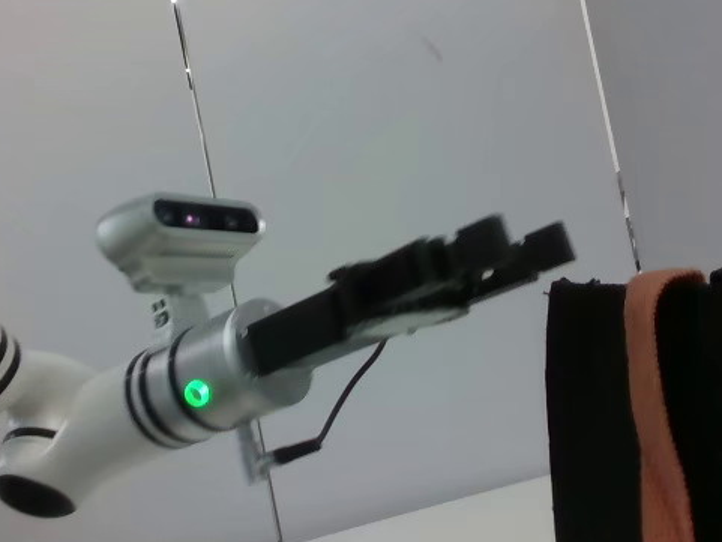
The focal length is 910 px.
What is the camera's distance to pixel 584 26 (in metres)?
0.899

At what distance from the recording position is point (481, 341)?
86.9cm

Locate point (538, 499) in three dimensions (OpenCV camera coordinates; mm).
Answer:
(155, 201, 814)

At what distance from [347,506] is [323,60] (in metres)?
0.412

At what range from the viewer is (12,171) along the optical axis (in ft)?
2.573

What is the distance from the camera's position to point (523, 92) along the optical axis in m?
0.880

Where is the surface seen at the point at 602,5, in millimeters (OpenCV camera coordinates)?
(231, -255, 877)

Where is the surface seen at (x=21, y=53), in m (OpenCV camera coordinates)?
(-0.296, -0.190, 0.786)

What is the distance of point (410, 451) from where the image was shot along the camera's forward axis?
0.855 meters

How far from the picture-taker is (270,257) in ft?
2.711

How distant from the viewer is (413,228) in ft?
2.804

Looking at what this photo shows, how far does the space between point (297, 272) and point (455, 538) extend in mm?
266

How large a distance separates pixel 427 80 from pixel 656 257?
10.85 inches

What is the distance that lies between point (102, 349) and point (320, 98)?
30.0 centimetres

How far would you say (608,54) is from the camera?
881 mm

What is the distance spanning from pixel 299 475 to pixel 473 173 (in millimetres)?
326

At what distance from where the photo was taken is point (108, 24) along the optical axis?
0.802 meters

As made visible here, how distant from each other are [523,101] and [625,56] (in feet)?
0.331
